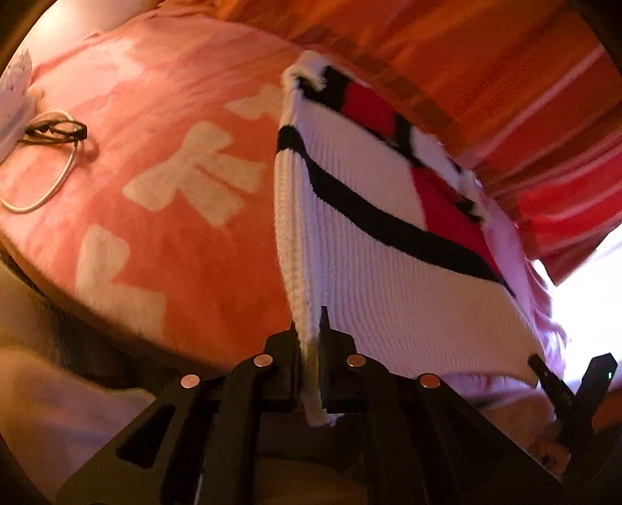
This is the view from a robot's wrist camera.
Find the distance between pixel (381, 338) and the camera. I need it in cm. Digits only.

15.2

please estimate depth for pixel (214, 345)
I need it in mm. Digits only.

136

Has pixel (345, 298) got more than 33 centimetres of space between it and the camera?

No

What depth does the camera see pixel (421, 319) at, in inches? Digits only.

7.1

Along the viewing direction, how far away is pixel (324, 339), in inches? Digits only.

3.4

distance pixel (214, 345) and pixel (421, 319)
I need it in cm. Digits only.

16.0

